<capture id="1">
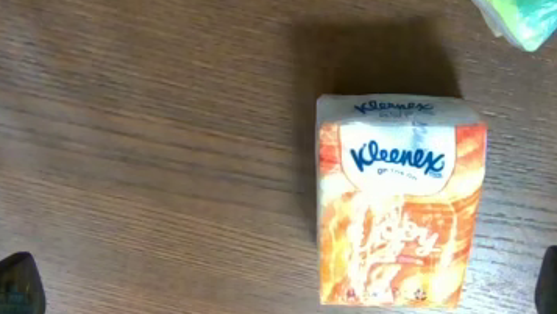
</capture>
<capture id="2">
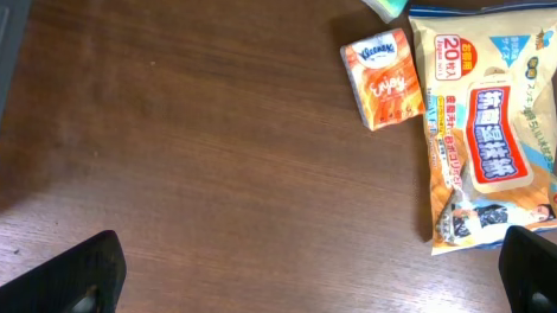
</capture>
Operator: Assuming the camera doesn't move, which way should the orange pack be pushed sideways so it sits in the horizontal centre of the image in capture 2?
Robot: Left
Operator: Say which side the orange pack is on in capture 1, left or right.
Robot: Right
